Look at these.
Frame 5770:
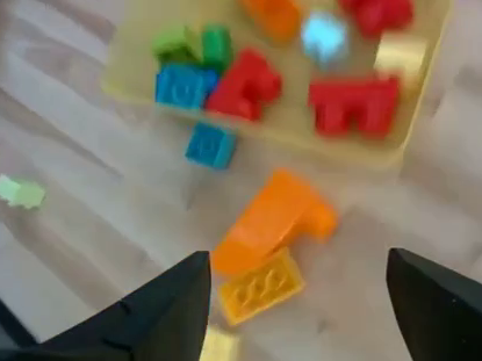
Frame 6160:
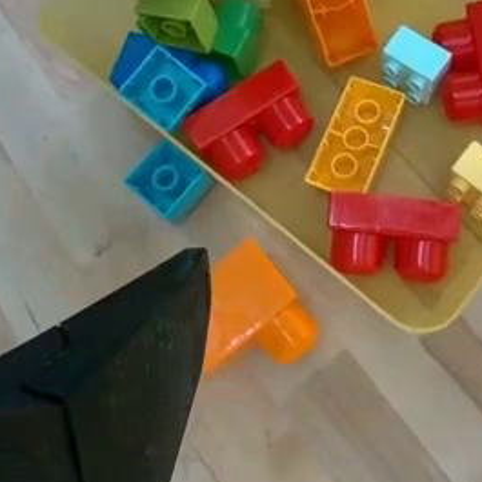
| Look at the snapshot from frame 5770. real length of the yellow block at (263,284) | 6.9 centimetres. |
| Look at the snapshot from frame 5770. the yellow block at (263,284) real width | 3.0 centimetres. |
